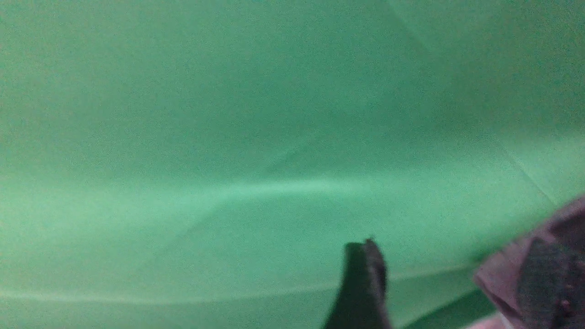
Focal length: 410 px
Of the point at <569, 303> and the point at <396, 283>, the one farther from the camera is the point at <396, 283>.
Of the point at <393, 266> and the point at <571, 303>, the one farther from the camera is the point at <393, 266>.
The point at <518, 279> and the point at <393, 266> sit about 5.6 centimetres from each other.
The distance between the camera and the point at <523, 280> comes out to 11.0 centimetres.
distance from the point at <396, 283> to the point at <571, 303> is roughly 7.8 centimetres
